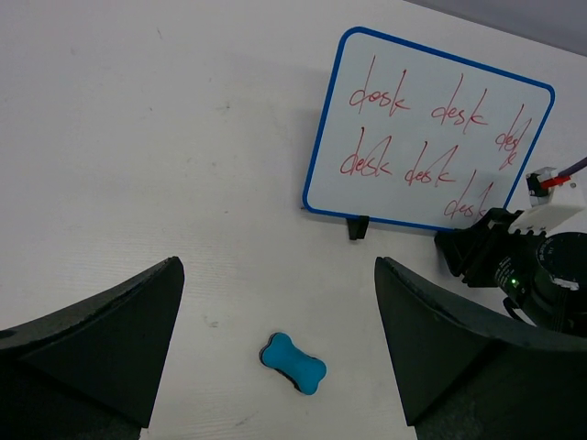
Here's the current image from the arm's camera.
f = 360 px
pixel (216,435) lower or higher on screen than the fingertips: lower
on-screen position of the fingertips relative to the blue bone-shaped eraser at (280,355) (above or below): above
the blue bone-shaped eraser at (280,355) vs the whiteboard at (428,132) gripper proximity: blue bone-shaped eraser
